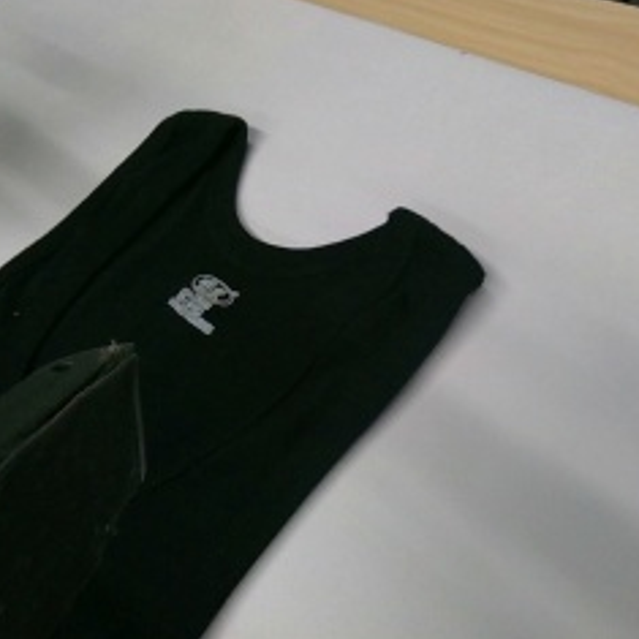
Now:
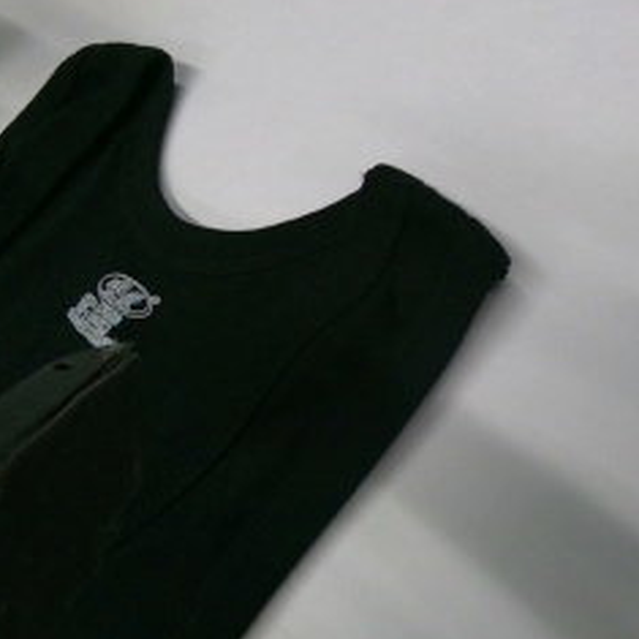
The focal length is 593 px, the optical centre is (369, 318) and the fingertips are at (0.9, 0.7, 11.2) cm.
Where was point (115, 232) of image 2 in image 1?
[204, 245]
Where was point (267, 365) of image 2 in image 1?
[315, 339]
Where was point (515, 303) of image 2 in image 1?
[486, 302]
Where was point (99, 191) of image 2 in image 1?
[191, 216]
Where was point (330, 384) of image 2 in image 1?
[358, 354]
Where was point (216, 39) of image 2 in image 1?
[279, 112]
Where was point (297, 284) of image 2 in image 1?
[338, 285]
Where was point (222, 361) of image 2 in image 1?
[283, 336]
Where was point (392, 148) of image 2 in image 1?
[408, 196]
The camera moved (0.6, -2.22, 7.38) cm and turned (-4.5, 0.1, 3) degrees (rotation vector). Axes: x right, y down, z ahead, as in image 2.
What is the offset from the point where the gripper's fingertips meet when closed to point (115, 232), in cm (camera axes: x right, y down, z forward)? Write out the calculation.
Match in image 1: (204, 245)
Lens distortion: small
With the camera's turn undone = (204, 245) rotated by (4.5, -0.1, -3) degrees = (196, 206)
Disparity in x = 196 - 115 = 81 px
Pixels from centre = 196 - 369 = -173 px
Depth = (focal length * move right - pixels from centre * move ahead) / disparity = (593 * 0.6 - (-173) * 7.38) / 81 = (355.8 - (-1276.74)) / 81 = 1632.54 / 81 = 20.2 cm
Right of the camera = (x - centre x) * depth / focal length = (115 - 369) * 20.2 / 593 = -8.7 cm
Down from the camera = (y - centre y) * depth / focal length = (232 - 318) * 20.2 / 593 = -2.9 cm
From the fingertips = (right, down, depth) - fingertips = (-8.7, -2.9, 20.2) - (0.9, 0.7, 11.2) = (-9.6, -3.6, 9.0) cm
Between the fingers? no
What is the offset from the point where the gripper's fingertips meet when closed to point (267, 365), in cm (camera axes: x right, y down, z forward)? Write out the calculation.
Match in image 1: (315, 339)
Lens distortion: small
With the camera's turn undone = (315, 339) rotated by (4.5, -0.1, -3) degrees = (314, 295)
Disparity in y = 295 - 365 = -70 px
Pixels from centre = 295 - 318 = -23 px
Depth = (focal length * move down - pixels from centre * move ahead) / disparity = (593 * (-2.22) - (-23) * 7.38) / (-70) = (-1316.46 - (-169.74)) / (-70) = -1146.72 / (-70) = 16.4 cm
Right of the camera = (x - centre x) * depth / focal length = (267 - 369) * 16.4 / 593 = -2.8 cm
Down from the camera = (y - centre y) * depth / focal length = (365 - 318) * 16.4 / 593 = 1.3 cm
From the fingertips = (right, down, depth) - fingertips = (-2.8, 1.3, 16.4) - (0.9, 0.7, 11.2) = (-3.7, 0.6, 5.2) cm
Between the fingers? no
